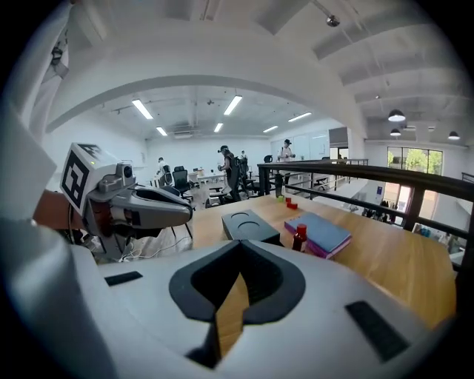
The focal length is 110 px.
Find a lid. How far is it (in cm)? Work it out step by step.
Position in the image: (249, 226)
Edge pixels: (222, 223), (274, 228)
Size in the image = √((274 - 222)² + (228 - 223)²) = 52 px
Physical size ≈ 20.4 cm
Distance from the camera = focal length × physical size / size in the image = 110 × 20.4 / 52 = 43.2 cm
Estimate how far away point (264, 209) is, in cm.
70.3
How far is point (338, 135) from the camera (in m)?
3.454
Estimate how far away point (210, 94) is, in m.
3.052
